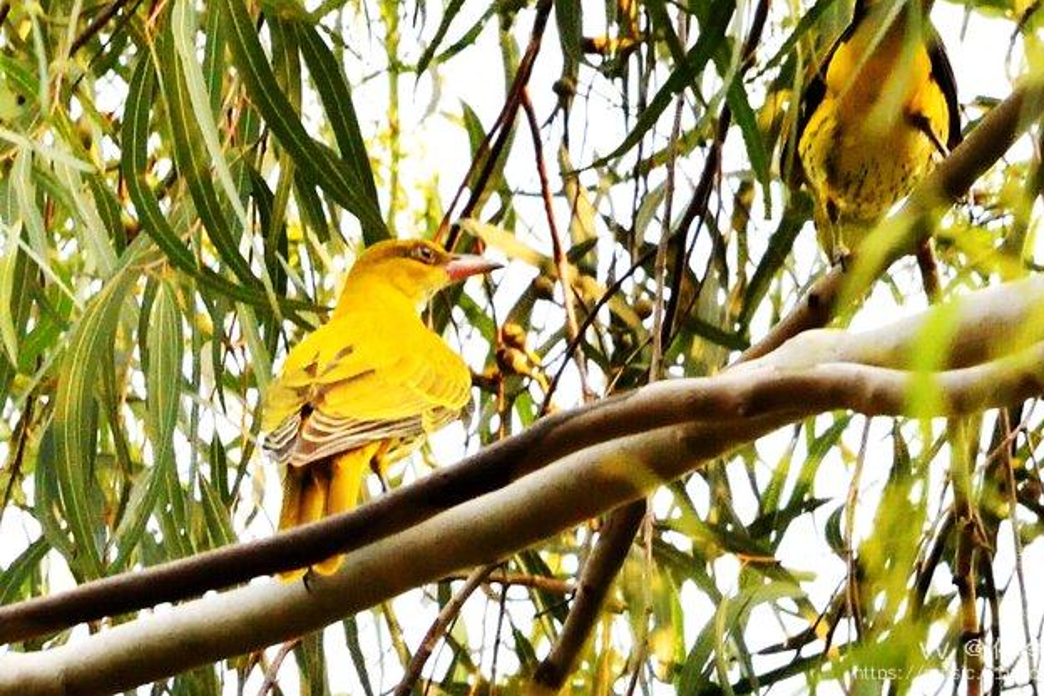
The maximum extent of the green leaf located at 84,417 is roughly 0.19 meters.
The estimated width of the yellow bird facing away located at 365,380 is 0.12 meters.
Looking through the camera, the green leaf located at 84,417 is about 2.08 meters away.
